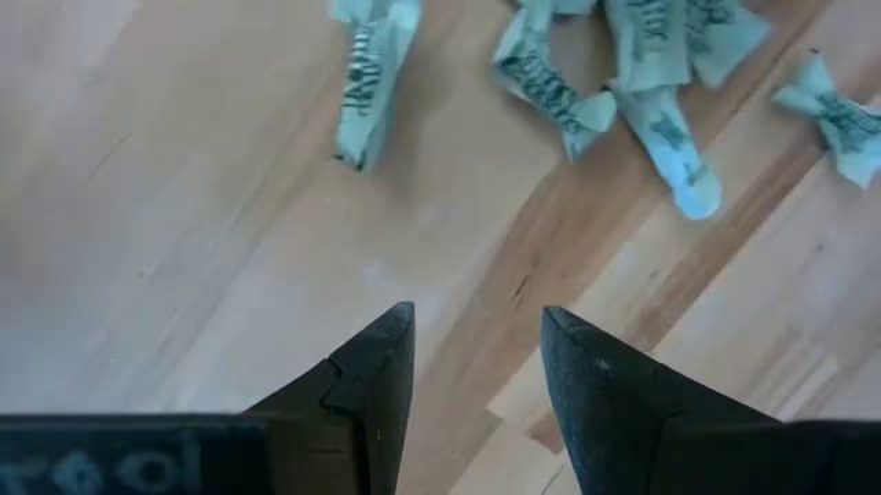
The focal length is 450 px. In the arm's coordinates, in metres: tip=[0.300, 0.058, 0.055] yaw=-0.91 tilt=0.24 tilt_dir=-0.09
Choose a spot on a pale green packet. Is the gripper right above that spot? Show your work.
Pale green packet: pixel (848, 123)
Going straight down, the gripper lands at: (444, 275)
Error right in the picture ≈ 0.155 m
Error up in the picture ≈ 0.057 m
Picture right, in the arm's axes = (cos(yaw), sin(yaw)) = (cos(-0.91), sin(-0.91)) = (0.614, -0.790)
Picture up, in the arm's axes = (-sin(yaw), cos(yaw)) = (0.790, 0.614)
Move = error right · picture right + error up · picture up = 0.155 · (0.614, -0.790) + 0.057 · (0.790, 0.614) = (0.140, -0.087) m
New position = tip + move = (0.300, 0.058) + (0.140, -0.087) = (0.440, -0.029) m
Length of the move = √(0.140² + (-0.087)²) = 0.165 m
Lined up (within 0.02 m)? 0.165 ≥ 0.02, so no
